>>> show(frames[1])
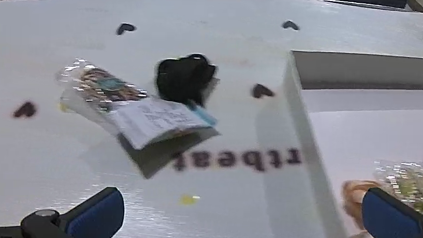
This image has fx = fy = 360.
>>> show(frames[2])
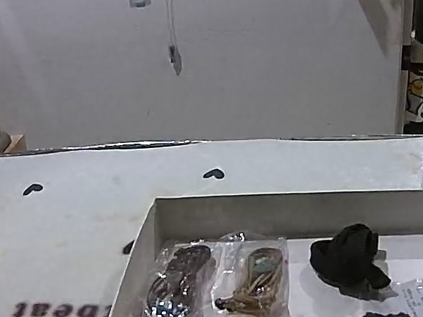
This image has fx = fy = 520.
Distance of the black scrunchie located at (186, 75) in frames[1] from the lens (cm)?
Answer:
39.4
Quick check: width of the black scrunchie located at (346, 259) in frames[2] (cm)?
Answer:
6.1
